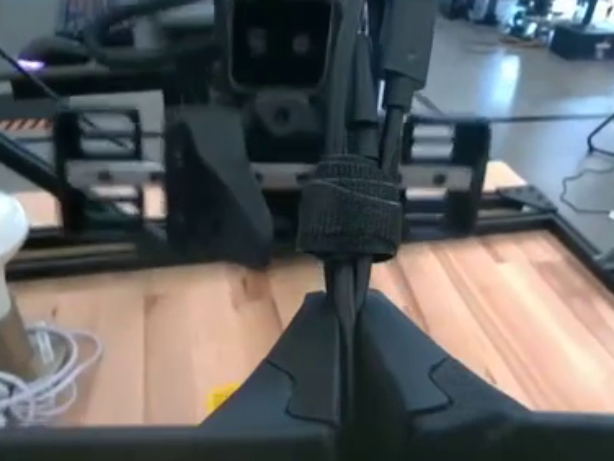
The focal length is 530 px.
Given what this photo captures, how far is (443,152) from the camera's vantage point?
238mm

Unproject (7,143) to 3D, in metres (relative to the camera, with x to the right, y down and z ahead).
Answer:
(-0.278, -0.081, 0.480)

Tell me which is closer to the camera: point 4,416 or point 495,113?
point 4,416

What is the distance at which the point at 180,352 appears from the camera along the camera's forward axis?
0.51m

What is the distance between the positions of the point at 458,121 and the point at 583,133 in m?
3.24

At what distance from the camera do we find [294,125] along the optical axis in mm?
230

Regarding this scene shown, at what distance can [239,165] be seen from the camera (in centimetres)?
19.1

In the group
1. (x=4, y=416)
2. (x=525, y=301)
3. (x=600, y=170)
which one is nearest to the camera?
(x=4, y=416)

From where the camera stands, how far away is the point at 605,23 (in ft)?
14.01

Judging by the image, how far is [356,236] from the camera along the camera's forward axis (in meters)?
0.10

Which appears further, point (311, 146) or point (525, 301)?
point (525, 301)

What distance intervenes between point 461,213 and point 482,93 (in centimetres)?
347.2

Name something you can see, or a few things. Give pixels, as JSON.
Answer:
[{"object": "black cable", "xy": [342, 98]}]

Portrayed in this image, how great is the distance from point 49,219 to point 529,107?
10.711 feet

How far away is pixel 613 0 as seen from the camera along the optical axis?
4667mm

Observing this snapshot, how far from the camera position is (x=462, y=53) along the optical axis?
411.0cm

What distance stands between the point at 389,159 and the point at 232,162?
0.09 meters

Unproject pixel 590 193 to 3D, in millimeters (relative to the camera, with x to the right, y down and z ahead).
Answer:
(1319, -173, 2509)
